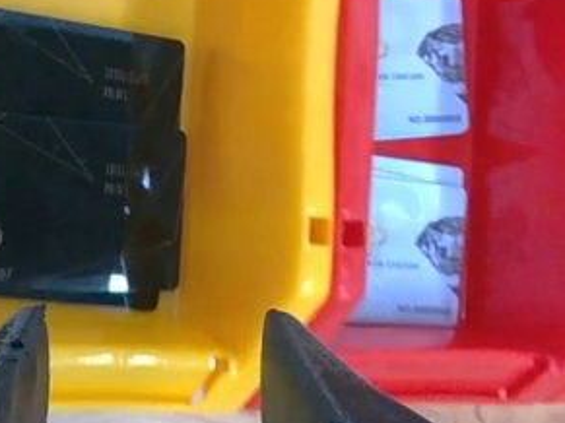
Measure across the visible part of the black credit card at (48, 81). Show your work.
Real size ≈ 3.1 cm
Endpoints: (44, 116), (56, 20)
Apparent size = √((56 - 44)² + (116 - 20)²) = 97 px
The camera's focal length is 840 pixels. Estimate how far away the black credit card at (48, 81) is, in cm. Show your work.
Distance from the camera = focal length · real size / apparent size = 840 · 3.1 / 97 = 26.8 cm
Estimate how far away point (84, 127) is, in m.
0.270
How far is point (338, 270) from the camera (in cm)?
21.9
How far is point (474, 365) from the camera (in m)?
0.283
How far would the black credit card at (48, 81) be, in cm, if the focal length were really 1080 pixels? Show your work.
Distance from the camera = focal length · real size / apparent size = 1080 · 3.1 / 97 = 34.5 cm
